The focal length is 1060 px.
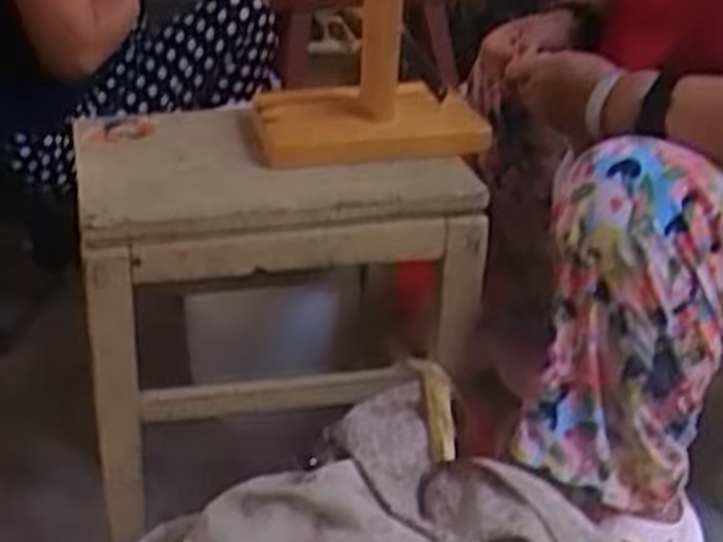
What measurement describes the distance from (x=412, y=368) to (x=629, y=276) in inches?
9.30

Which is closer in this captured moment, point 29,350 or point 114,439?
point 114,439

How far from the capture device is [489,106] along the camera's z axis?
1.366 meters

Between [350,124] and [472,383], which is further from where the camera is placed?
[472,383]

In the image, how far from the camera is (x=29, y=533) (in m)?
1.219

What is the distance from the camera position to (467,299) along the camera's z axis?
105.4cm

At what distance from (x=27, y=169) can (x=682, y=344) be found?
943 millimetres

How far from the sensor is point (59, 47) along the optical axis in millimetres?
1479

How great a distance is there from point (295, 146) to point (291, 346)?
1.478 feet

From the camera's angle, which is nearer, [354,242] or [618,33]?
[354,242]

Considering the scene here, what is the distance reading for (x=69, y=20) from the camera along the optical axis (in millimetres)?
1429

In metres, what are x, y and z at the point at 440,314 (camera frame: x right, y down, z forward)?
(0.079, 0.043, 1.067)

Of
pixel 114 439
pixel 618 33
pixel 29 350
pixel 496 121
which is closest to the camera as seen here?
pixel 114 439

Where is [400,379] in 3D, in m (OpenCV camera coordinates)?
(0.038, 0.106, 1.047)

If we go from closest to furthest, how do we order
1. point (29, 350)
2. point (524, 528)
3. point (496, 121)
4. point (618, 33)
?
1. point (524, 528)
2. point (618, 33)
3. point (496, 121)
4. point (29, 350)

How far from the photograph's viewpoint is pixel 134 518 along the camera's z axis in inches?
42.23

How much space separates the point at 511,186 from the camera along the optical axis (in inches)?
56.02

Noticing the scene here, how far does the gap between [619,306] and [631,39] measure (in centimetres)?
37.2

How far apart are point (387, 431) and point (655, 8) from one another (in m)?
0.560

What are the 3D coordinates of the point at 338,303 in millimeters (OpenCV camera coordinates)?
(-30, 42, 1368)

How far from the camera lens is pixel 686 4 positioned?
1.120 metres

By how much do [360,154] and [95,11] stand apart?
1.887ft

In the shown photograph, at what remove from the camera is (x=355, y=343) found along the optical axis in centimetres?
141.6
